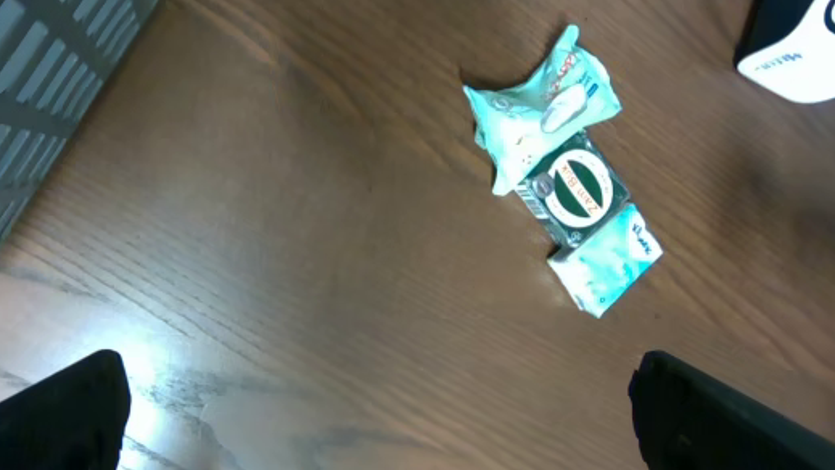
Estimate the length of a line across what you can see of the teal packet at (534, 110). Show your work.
Real size: about 10.8 cm
Endpoints: (478, 144), (606, 69)
Size in the image = sqrt((606 - 478)^2 + (144 - 69)^2) = 148 px
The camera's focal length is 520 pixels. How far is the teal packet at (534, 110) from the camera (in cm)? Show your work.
Depth = focal length * real size / size in the image = 520 * 10.8 / 148 = 37.9 cm
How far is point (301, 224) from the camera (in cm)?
35.3
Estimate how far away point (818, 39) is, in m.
0.385
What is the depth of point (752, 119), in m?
0.444
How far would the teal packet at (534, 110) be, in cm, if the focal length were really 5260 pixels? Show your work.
Depth = focal length * real size / size in the image = 5260 * 10.8 / 148 = 383.8 cm
